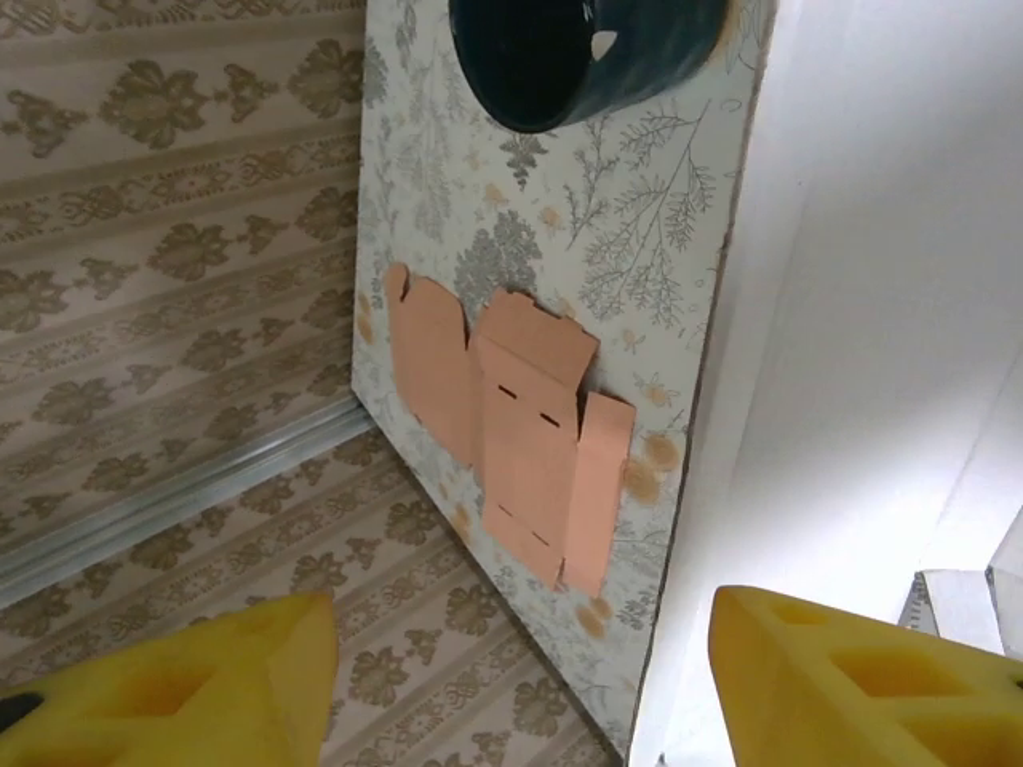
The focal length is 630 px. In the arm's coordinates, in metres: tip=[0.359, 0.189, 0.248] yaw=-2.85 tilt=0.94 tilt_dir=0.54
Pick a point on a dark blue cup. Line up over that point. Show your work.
Dark blue cup: pixel (574, 56)
Where the gripper would land: right of the image
Gap right in the image ≈ -0.202 m
Gap up in the image ≈ 0.032 m
Image right, in the arm's axes = (cos(yaw), sin(yaw)) = (cos(-2.85), sin(-2.85)) = (-0.958, -0.287)
Image up, in the arm's axes = (-sin(yaw), cos(yaw)) = (0.287, -0.958)
Move = gap right · image right + gap up · image up = -0.202 · (-0.958, -0.287) + 0.032 · (0.287, -0.958) = (0.203, 0.027) m
Target = tip + move = (0.359, 0.189) + (0.203, 0.027) = (0.562, 0.216) m
Distance to move = √(0.203² + 0.027²) = 0.205 m
Lined up before moving (within 0.02 m)? 0.205 ≥ 0.02, so no
